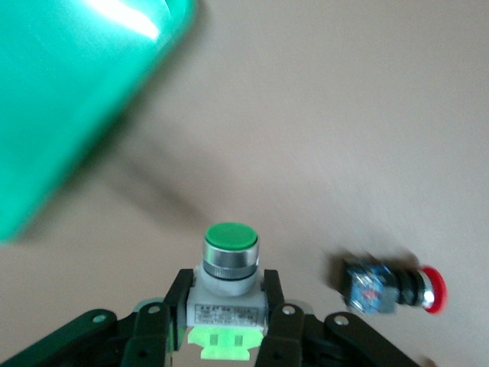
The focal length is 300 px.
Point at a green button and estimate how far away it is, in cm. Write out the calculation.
Pixel: (225, 236)
Endpoints: (205, 236), (257, 236)
Size in pixels = 257 - 205 = 52 px
Real size ~ 2.4 cm
Depth = focal length * real size / size in pixels = 300 * 2.4 / 52 = 13.8 cm
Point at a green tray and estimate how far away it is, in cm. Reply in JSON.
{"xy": [77, 57], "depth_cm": 21.4}
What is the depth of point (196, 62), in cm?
21.9
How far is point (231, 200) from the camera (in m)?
0.244
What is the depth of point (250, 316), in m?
0.136
